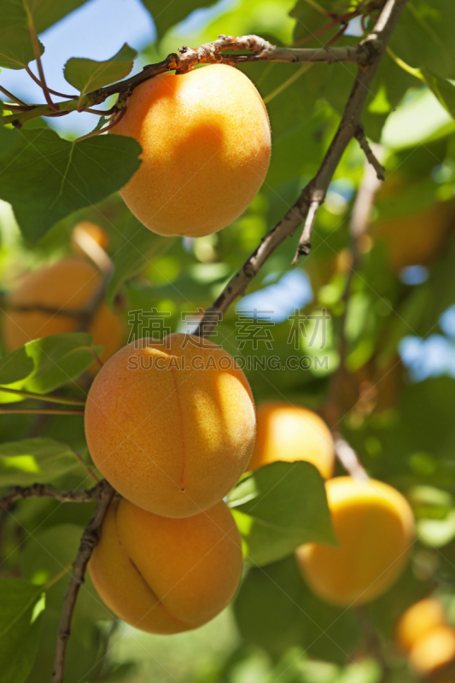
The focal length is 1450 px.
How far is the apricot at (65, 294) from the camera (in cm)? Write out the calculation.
Edges: (3, 322), (124, 322)
Actual size ≈ 5.5 cm
Size in the image = 124 - 3 = 121 px
Distance from the camera = focal length * actual size / size in the image = 1450 * 5.5 / 121 = 65.9 cm
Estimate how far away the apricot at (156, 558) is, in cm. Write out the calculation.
Edges: (88, 564), (243, 564)
Actual size ≈ 4.6 cm
Size in the image = 243 - 88 = 155 px
Distance from the camera = focal length * actual size / size in the image = 1450 * 4.6 / 155 = 43.0 cm
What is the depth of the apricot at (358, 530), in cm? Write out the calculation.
Edges: (381, 481), (329, 602)
Actual size ≈ 4.9 cm
Size in the image = sqrt((381 - 329)^2 + (602 - 481)^2) = 132 px
Distance from the camera = focal length * actual size / size in the image = 1450 * 4.9 / 132 = 53.8 cm
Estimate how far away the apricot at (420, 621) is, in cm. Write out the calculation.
Edges: (396, 639), (441, 603)
Actual size ≈ 3.0 cm
Size in the image = sqrt((441 - 396)^2 + (639 - 603)^2) = 58 px
Distance from the camera = focal length * actual size / size in the image = 1450 * 3.0 / 58 = 75.0 cm
